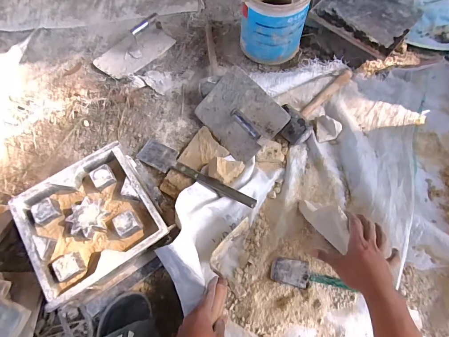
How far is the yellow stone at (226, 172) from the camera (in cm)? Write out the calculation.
Edge pixels: (208, 166), (245, 166)
Actual size ~ 8.5 cm
Size in the image = 245 - 208 = 37 px
Focal length ~ 280 px
Distance = focal length * actual size / size in the image = 280 * 8.5 / 37 = 64.3 cm
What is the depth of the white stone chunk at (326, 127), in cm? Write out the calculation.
Edge pixels: (315, 128), (342, 128)
Actual size ~ 6.9 cm
Size in the image = 342 - 315 = 27 px
Distance = focal length * actual size / size in the image = 280 * 6.9 / 27 = 71.6 cm
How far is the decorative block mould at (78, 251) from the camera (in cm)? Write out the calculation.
Edge pixels: (28, 258), (147, 193)
Actual size ~ 26.3 cm
Size in the image = sqrt((147 - 28)**2 + (258 - 193)**2) = 136 px
Distance = focal length * actual size / size in the image = 280 * 26.3 / 136 = 54.1 cm
